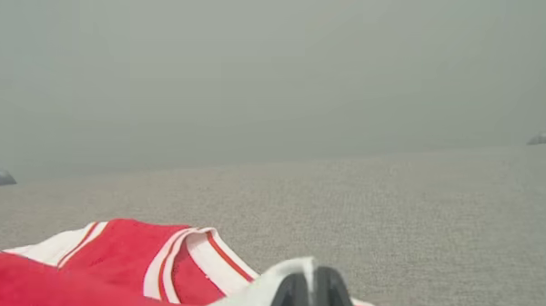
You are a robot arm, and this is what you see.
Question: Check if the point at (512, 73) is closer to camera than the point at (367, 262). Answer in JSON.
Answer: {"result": false}

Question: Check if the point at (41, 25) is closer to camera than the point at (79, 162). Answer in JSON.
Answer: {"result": true}

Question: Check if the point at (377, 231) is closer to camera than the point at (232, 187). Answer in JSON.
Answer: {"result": true}

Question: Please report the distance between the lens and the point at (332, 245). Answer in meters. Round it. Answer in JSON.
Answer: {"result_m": 0.26}

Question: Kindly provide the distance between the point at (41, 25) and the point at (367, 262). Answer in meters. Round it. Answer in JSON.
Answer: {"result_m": 0.65}

